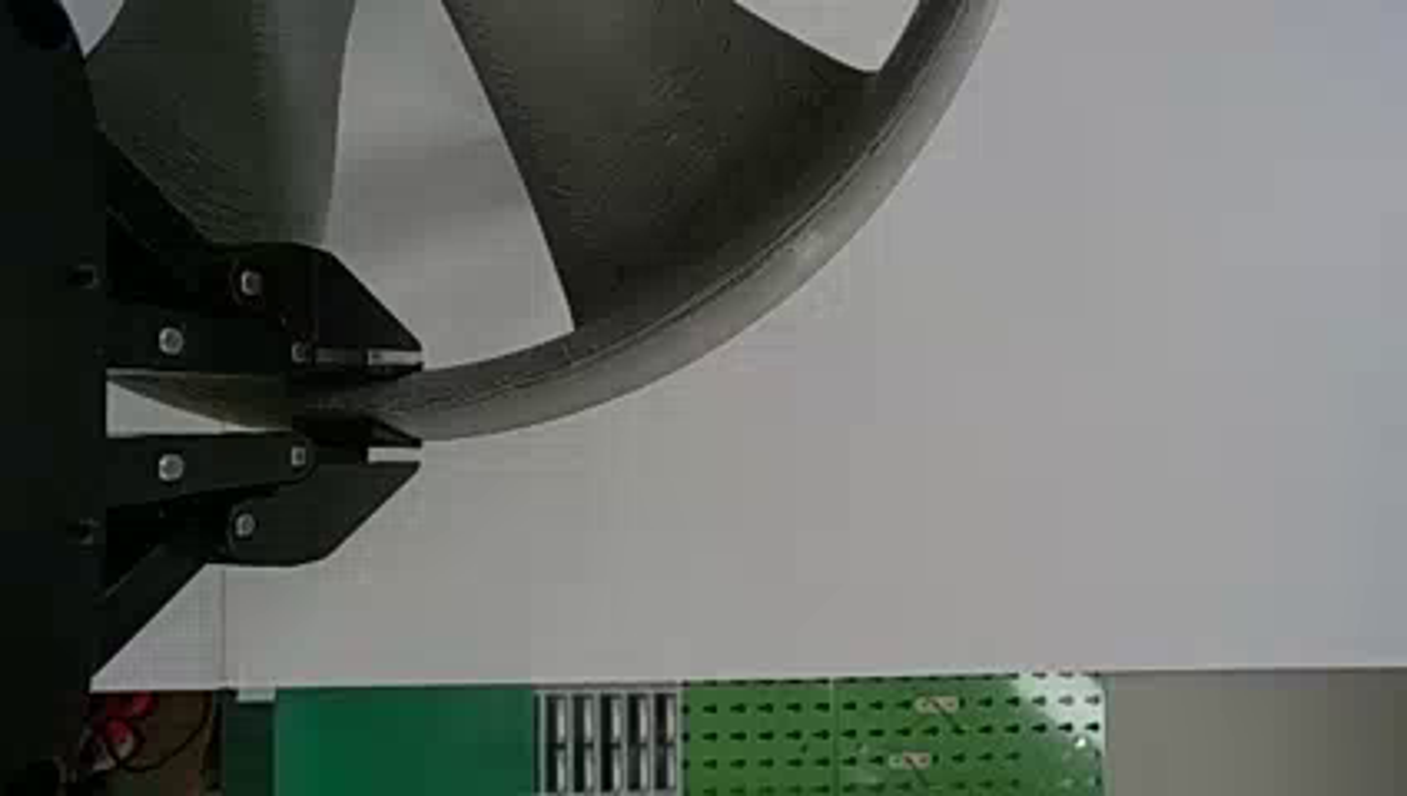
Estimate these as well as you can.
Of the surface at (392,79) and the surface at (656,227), the surface at (392,79) is lower.
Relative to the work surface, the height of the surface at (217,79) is 237mm.
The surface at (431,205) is 0mm above the work surface.
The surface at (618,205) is 240mm above the work surface.
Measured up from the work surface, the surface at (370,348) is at 257mm.
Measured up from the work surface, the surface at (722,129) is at 242mm.
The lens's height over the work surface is 397mm.
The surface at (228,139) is 235mm above the work surface.
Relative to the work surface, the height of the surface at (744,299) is 262mm.
